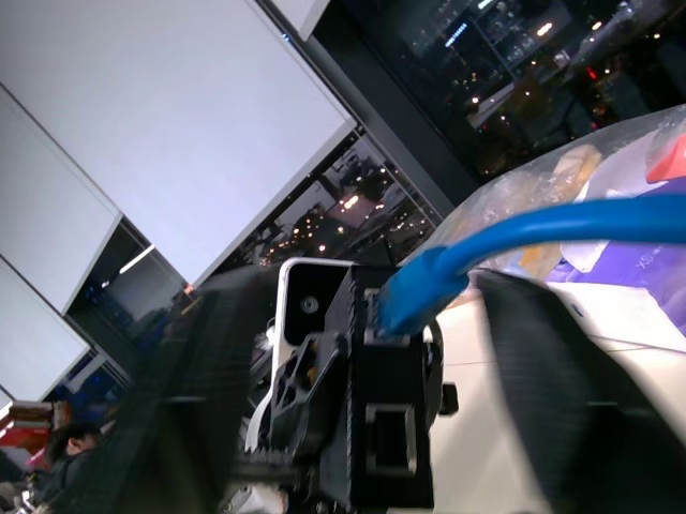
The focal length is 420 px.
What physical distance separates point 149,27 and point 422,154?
81.5 centimetres

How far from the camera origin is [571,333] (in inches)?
2.99

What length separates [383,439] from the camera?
9.6 cm

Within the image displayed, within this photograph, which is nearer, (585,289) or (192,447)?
(192,447)

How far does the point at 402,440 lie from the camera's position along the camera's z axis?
9.5 centimetres

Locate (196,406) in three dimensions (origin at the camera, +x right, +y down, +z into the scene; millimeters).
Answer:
(-22, 23, 66)

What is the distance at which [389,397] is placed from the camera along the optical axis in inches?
3.86

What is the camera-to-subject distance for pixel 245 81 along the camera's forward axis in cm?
111.1

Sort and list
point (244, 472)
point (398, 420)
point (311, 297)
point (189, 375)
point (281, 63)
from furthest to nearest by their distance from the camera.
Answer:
point (281, 63) → point (311, 297) → point (244, 472) → point (398, 420) → point (189, 375)

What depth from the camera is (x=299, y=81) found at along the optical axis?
1070 millimetres

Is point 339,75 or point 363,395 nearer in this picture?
point 363,395

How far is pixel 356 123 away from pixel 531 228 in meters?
1.080

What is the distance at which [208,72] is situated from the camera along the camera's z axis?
113.3 centimetres

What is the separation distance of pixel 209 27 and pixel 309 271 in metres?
1.103

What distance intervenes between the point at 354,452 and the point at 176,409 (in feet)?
0.153

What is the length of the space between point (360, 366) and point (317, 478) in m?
0.043

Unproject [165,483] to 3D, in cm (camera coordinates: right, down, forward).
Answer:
(-2.6, 3.4, 6.3)

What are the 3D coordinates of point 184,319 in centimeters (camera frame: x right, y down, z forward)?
(-2.8, 1.1, 7.6)

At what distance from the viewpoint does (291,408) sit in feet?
0.394

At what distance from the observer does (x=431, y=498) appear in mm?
93

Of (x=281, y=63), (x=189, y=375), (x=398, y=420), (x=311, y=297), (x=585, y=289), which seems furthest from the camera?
(x=281, y=63)

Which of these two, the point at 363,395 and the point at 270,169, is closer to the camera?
the point at 363,395
